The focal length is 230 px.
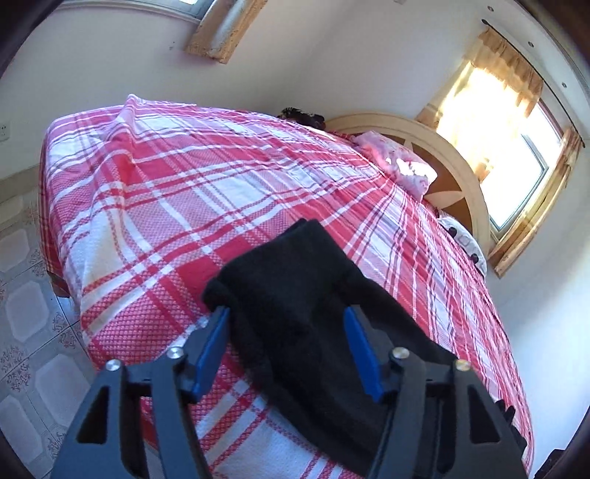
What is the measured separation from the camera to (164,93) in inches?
34.59

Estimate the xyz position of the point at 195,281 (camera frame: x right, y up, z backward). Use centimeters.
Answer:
(-5.7, -1.8, -13.3)

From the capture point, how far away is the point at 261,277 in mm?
130

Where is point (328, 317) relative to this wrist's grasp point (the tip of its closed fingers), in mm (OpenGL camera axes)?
(27, -9, -14)

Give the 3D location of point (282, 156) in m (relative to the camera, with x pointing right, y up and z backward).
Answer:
(-0.009, 0.161, -0.358)

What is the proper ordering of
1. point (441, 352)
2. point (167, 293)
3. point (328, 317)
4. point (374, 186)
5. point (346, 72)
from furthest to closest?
point (346, 72) → point (374, 186) → point (441, 352) → point (328, 317) → point (167, 293)

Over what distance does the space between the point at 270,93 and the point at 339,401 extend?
77.69 inches

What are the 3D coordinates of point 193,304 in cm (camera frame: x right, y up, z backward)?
(-5.5, -3.1, -12.1)

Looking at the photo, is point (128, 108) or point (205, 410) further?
point (128, 108)

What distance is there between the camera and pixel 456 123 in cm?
118.6

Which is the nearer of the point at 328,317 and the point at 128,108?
the point at 328,317

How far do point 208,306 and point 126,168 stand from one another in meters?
0.137

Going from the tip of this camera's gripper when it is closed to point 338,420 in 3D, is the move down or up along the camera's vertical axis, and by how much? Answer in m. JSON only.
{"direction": "down", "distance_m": 0.058}

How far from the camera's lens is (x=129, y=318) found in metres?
0.095

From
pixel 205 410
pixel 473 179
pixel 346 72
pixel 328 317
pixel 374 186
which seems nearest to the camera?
pixel 205 410

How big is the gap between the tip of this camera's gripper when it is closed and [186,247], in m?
0.081

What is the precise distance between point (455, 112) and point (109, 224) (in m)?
2.068

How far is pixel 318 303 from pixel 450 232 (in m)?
1.510

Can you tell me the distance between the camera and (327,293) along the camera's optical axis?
15.3 centimetres

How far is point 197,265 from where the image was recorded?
0.141 m

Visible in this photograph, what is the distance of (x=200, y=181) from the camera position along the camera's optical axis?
0.199 metres

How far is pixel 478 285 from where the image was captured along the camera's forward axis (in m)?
0.766

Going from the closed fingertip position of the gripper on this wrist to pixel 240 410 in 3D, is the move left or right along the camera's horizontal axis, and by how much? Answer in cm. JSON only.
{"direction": "left", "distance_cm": 2.4}

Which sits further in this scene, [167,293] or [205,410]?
[167,293]

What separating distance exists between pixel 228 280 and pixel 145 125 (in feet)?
0.810

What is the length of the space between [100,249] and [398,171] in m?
1.347

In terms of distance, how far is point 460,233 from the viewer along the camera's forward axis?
1.197m
